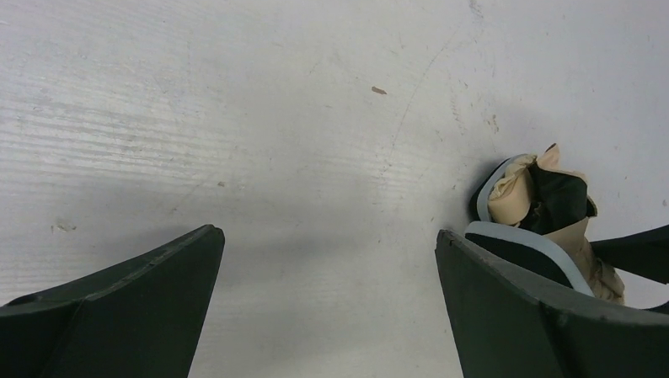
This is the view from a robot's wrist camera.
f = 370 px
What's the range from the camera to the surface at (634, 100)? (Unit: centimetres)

Somewhere near 46.1 cm.

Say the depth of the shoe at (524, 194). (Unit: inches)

10.6 in, roughly.

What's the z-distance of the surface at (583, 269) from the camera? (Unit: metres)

Estimated at 0.270 m.

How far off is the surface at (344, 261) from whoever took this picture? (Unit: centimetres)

Roughly 23.8 cm.

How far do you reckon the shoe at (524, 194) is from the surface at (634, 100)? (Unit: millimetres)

~333 mm

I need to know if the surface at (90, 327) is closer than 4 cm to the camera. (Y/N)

N

